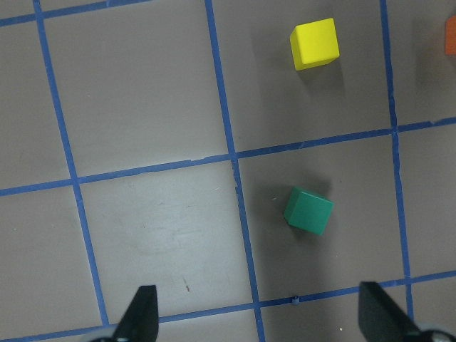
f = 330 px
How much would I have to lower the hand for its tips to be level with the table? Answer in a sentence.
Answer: The tips are 33.6 centimeters up.
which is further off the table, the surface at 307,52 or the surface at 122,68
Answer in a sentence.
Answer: The surface at 307,52 is higher.
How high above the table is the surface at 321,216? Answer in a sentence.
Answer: It's 5.3 centimeters up.
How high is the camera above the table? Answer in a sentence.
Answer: The camera is at 48.7 centimeters.
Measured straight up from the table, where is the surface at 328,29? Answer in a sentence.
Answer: Its height is 4.9 centimeters.
